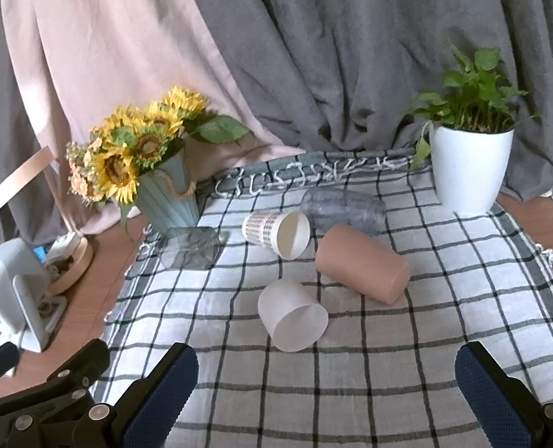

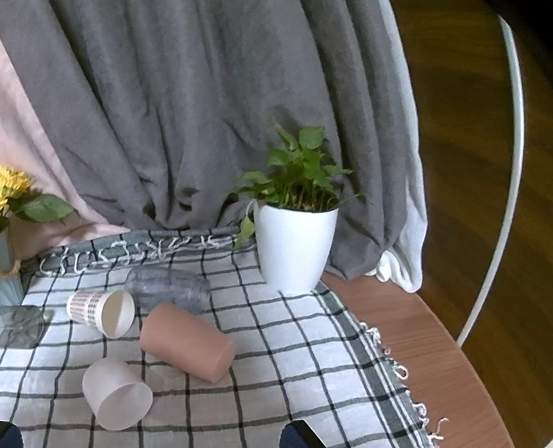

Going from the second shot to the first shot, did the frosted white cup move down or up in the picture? Up.
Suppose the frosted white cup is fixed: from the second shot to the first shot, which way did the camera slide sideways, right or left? Left.
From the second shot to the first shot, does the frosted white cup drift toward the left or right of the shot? Right.
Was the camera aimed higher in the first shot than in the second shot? No.
